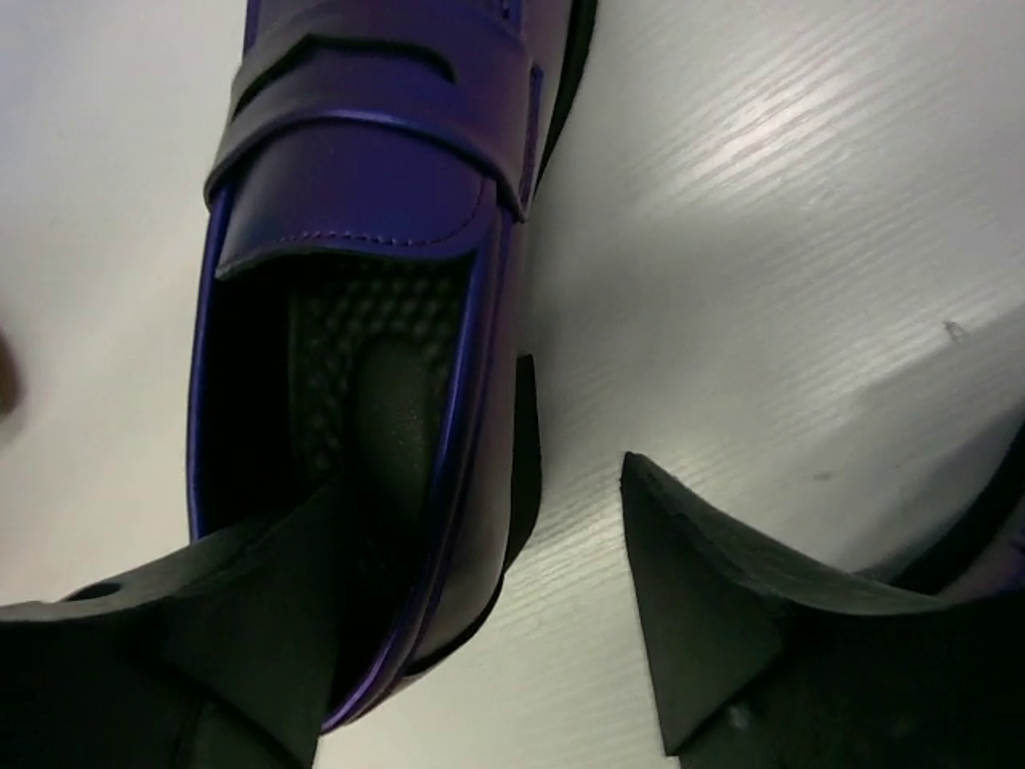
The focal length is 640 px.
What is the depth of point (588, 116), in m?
0.197
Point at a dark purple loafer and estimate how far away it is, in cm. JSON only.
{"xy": [393, 128], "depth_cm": 12.5}
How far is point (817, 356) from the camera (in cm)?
19.5
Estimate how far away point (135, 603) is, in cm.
6.7
